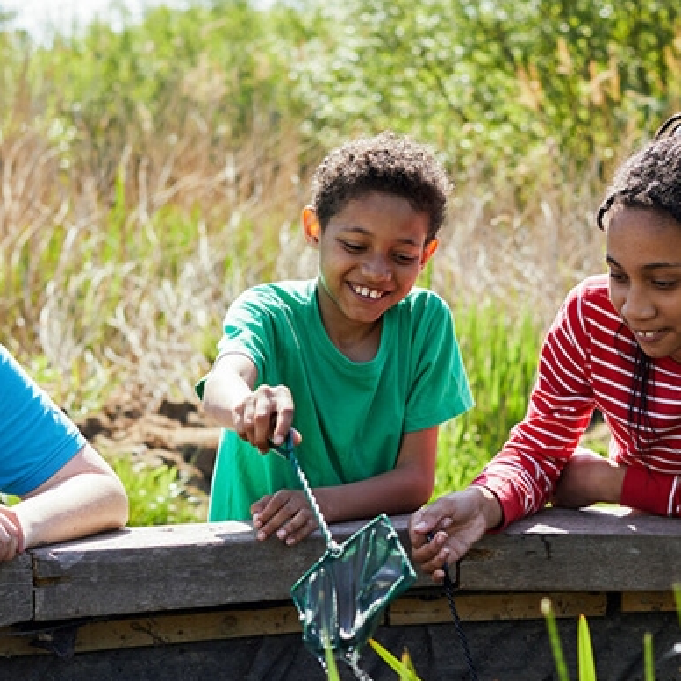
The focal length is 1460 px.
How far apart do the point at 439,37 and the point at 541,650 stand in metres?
7.16

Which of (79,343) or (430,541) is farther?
(79,343)

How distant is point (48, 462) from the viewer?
2.80 meters

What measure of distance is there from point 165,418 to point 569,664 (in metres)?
2.31

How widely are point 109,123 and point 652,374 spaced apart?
547cm

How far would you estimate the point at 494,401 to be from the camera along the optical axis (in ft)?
15.0

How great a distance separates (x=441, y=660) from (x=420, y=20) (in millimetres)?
7207

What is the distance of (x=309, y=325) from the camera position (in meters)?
3.07

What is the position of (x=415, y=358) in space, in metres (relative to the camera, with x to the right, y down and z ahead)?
(0.16, 0.04, 3.13)

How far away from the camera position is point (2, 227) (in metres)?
5.88

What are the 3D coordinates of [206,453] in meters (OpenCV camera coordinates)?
(-0.44, 0.37, 4.75)

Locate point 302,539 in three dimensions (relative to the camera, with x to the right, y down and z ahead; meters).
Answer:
(-0.07, 0.38, 2.77)

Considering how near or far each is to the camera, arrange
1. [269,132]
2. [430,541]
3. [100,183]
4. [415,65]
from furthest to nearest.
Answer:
[415,65]
[269,132]
[100,183]
[430,541]

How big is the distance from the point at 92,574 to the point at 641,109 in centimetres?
634

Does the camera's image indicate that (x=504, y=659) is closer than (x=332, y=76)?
Yes

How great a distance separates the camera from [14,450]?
280cm

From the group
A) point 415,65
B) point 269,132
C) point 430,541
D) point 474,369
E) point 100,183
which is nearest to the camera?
point 430,541

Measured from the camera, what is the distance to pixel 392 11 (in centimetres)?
990

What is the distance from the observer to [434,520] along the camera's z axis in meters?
2.75

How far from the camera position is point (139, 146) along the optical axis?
7.40 metres

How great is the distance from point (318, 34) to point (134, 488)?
8.52 meters

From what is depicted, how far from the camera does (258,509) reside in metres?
2.77

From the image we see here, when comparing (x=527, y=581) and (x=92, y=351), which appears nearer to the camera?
(x=527, y=581)
